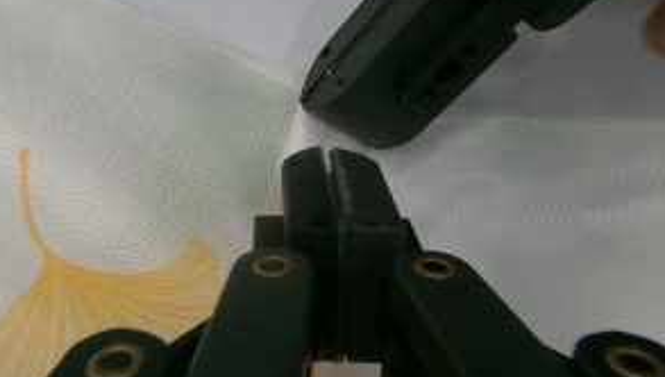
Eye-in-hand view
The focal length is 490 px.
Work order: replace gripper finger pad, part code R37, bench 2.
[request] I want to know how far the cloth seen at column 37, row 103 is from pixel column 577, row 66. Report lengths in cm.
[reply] 14.0
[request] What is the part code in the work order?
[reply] The part code in the work order is R37.
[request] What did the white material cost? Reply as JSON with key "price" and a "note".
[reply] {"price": null, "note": "The photo can't show what the material cost."}
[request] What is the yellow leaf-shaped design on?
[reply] The yellow leaf-shaped design is on the white woven material.
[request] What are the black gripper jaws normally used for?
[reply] They are normally used for gripping and holding objects.
